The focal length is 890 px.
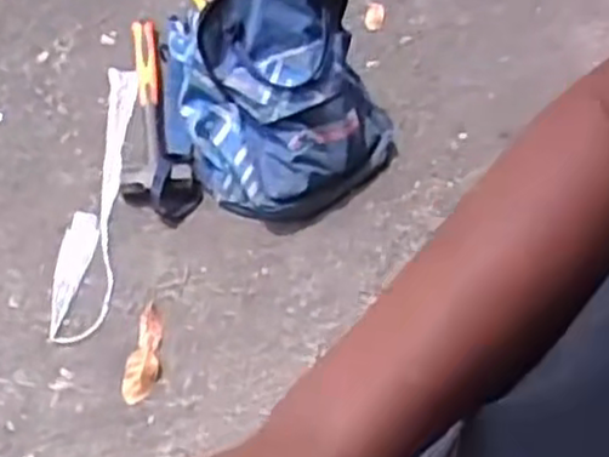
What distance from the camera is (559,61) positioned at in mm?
1773

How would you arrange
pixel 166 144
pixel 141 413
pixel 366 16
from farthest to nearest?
1. pixel 366 16
2. pixel 166 144
3. pixel 141 413

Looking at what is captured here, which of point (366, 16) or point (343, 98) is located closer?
point (343, 98)

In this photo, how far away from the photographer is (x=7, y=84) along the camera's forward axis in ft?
5.437

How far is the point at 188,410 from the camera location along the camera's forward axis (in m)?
1.458

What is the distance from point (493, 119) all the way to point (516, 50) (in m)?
0.174

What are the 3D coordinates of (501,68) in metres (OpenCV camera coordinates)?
(0.387, -0.315, 1.754)

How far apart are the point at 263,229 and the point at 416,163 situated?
31.8 centimetres

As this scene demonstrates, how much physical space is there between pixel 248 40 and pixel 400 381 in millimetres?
1171

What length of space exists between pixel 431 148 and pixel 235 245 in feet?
1.365

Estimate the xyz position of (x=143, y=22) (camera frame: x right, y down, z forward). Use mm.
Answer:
(-310, -399, 1689)

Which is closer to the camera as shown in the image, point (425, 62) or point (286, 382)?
point (286, 382)

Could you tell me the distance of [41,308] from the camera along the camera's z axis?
1485 mm

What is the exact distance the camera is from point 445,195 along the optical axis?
1.640 metres

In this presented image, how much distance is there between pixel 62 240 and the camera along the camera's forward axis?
1532 millimetres

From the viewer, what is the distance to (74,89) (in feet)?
5.503

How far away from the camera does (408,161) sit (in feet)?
5.456

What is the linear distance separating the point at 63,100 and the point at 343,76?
1.789 ft

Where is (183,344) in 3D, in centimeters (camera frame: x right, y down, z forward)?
(-20.4, 19.6, 149.4)

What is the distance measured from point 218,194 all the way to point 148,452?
457mm

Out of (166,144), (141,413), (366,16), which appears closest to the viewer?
(141,413)

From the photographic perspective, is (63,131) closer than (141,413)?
No

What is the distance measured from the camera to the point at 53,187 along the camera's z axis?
1.564m
